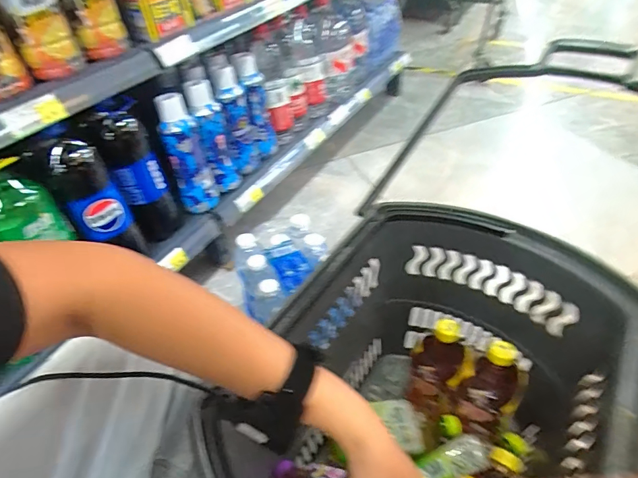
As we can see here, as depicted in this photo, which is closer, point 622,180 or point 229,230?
point 229,230

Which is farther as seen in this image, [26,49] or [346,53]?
[346,53]

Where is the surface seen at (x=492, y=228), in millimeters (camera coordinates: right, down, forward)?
(243, -16, 575)

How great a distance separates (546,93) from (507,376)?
1695 mm

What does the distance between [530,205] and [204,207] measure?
113.0cm

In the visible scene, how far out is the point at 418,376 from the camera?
2.104 ft

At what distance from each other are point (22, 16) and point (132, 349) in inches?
23.13

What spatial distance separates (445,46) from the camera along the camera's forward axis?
243.0 cm

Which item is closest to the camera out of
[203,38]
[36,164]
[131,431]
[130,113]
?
[131,431]

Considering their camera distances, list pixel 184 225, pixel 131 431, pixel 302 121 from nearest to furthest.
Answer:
pixel 131 431
pixel 184 225
pixel 302 121

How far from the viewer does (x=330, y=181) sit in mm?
1361

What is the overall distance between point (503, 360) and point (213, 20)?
0.890 m

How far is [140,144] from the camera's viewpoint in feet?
2.701

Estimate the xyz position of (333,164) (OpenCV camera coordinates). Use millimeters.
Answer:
(49, -266, 1433)

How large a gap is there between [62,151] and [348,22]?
1.112 meters

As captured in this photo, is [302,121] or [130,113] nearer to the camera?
[130,113]

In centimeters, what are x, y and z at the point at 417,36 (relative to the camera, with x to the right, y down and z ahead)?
(61.4, -126.8, 250.5)

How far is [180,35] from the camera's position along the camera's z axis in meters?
0.815

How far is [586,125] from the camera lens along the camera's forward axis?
1.605 metres

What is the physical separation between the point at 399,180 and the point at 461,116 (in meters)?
0.497

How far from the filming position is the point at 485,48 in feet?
6.309

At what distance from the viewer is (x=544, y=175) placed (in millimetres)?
1451

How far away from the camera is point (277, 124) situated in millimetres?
1182
